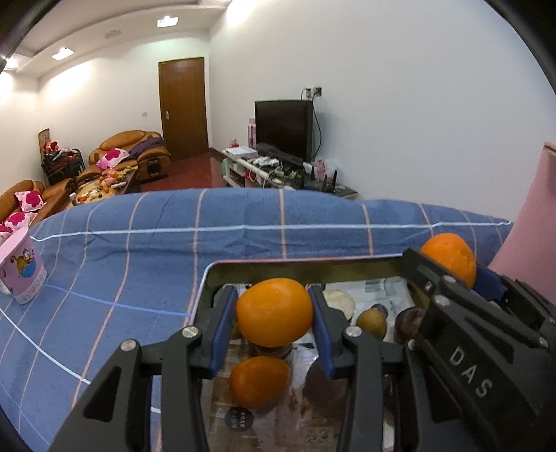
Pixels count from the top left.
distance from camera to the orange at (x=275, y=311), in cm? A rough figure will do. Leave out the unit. 9
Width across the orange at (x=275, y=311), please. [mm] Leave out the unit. 37
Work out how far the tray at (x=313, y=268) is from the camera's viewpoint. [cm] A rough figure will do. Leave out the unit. 17
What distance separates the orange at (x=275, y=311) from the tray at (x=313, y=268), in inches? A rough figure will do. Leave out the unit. 3
